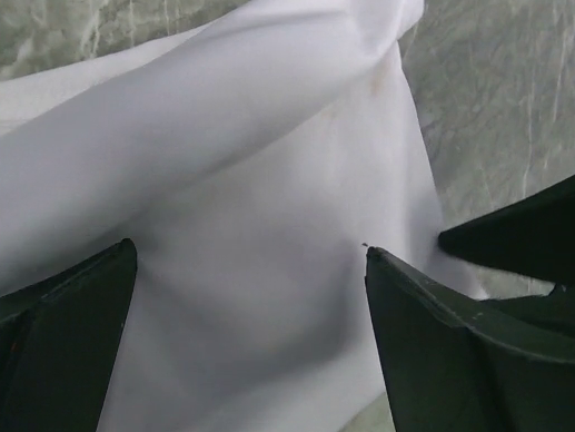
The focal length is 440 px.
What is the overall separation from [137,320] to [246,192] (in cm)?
6.2

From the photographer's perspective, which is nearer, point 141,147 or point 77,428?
point 77,428

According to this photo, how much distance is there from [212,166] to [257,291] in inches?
2.07

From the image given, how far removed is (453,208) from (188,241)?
0.675 ft

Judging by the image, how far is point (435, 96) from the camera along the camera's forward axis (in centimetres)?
28.0

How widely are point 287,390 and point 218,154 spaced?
0.10 m

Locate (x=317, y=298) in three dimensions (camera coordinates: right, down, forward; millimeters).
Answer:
(12, 35, 185)

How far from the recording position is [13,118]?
0.14 metres

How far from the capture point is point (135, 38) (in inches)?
6.40

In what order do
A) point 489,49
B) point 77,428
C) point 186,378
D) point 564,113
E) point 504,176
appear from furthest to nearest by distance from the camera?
point 564,113, point 504,176, point 489,49, point 186,378, point 77,428

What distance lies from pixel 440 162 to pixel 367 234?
0.12 m

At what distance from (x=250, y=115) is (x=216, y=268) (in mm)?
58

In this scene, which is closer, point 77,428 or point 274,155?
point 77,428

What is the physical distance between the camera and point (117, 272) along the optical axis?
5.13 inches

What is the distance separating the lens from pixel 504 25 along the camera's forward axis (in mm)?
326

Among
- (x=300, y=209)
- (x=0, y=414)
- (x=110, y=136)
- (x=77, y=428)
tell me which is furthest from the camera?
(x=300, y=209)

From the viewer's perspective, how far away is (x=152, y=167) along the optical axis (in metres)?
0.14

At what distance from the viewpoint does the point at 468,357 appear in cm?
7.5

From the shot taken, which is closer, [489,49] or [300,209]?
[300,209]

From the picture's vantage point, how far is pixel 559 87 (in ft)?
1.28

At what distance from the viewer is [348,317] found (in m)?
0.19

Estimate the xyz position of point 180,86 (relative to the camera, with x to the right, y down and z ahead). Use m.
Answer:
(-0.035, -0.043, 0.141)

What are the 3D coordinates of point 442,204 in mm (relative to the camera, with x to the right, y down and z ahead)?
(101, -8, 291)
